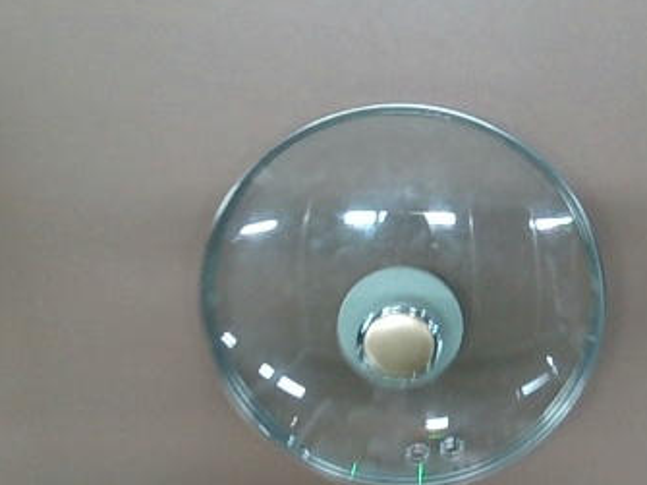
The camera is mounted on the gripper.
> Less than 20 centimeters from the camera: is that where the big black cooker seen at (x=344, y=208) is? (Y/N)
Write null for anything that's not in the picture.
null
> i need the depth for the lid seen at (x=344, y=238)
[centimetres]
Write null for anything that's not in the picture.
43.5
